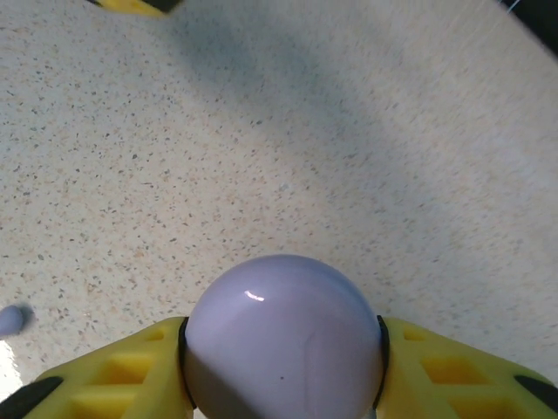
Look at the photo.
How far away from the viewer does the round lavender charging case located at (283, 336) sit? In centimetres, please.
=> 7.3
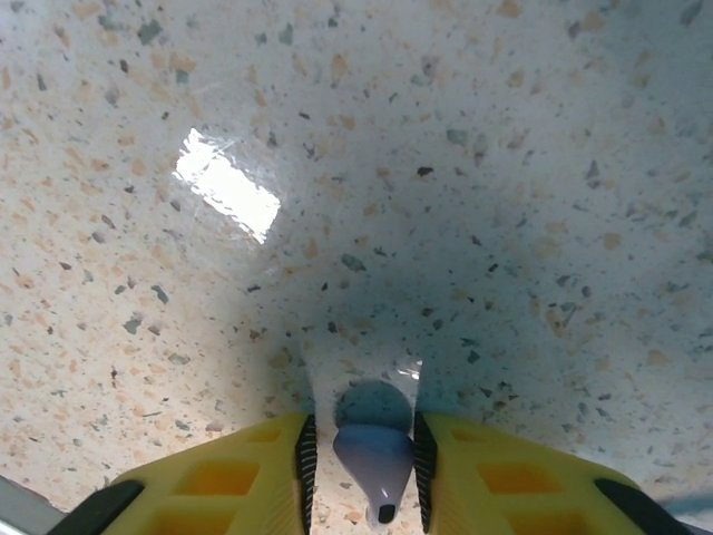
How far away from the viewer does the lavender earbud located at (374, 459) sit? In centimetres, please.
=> 8.4
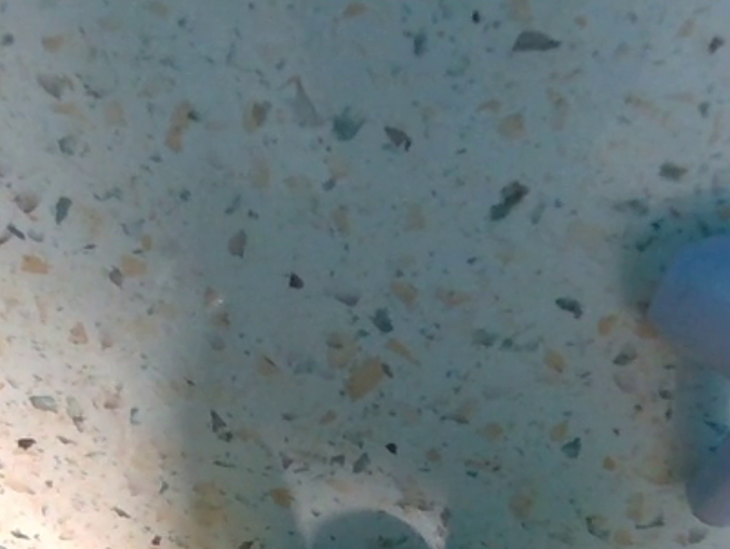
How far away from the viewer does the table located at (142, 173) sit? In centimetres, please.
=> 7.3
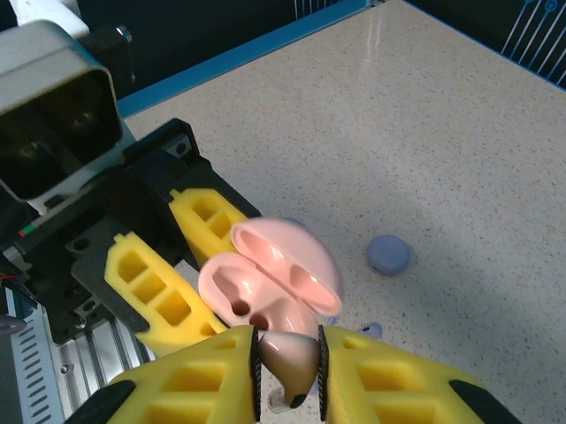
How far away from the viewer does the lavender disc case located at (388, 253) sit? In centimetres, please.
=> 40.5
